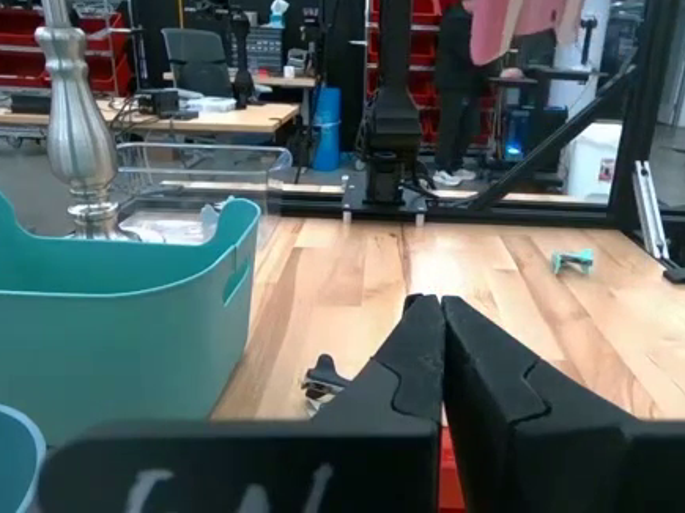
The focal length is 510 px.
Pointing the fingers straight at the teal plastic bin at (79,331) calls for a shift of 176 mm to the left and 82 mm down.
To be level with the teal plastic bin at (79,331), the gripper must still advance 134 mm.
